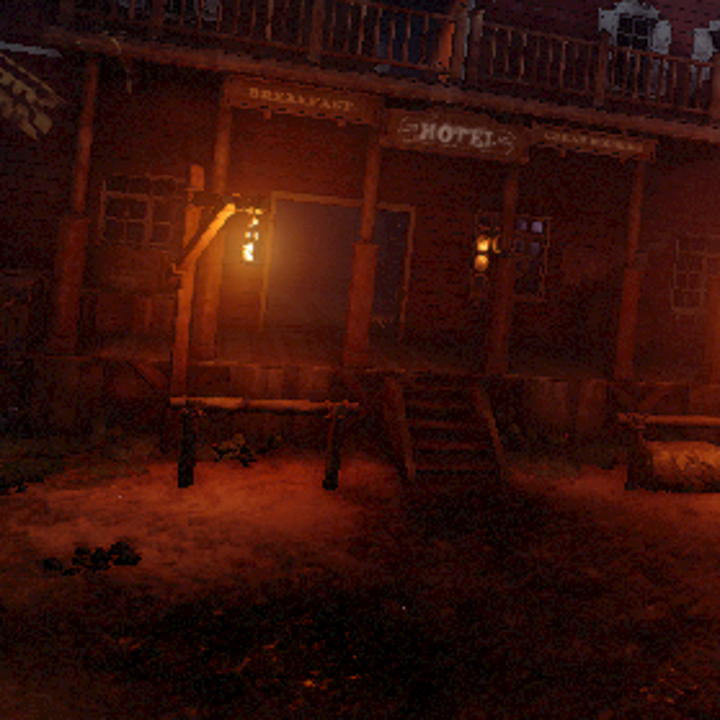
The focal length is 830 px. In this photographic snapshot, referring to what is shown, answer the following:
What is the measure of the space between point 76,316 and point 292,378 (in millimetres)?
2736

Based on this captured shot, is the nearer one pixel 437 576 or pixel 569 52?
pixel 437 576

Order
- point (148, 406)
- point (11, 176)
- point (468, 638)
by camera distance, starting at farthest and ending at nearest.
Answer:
point (11, 176)
point (148, 406)
point (468, 638)

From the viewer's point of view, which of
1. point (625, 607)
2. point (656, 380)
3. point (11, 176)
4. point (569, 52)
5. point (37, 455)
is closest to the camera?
point (625, 607)

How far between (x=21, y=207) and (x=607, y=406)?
929 cm

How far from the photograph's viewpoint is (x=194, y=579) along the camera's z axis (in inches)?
280

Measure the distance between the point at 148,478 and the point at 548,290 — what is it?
7.92 metres

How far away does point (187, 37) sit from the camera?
42.4 ft

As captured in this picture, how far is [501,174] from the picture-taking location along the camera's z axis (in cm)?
1408

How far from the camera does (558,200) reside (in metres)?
14.3

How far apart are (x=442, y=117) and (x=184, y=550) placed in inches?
240

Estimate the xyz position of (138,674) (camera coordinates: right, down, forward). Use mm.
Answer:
(-1297, 1862, 5719)

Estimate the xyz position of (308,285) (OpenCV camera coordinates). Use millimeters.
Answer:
(-1298, -2178, 23055)

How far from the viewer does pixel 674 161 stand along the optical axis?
1409 centimetres

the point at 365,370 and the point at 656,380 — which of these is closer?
the point at 365,370

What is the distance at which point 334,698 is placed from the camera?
18.2ft

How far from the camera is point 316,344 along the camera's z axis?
43.0ft

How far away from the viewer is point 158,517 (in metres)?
8.39

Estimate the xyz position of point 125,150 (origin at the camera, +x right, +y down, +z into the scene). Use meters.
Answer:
(-3.57, -3.32, 13.13)

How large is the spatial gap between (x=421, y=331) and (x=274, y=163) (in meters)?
3.76

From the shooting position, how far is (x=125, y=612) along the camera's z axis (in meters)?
6.53

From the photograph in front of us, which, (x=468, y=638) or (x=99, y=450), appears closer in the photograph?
(x=468, y=638)

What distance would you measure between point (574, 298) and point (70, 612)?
10.5 meters
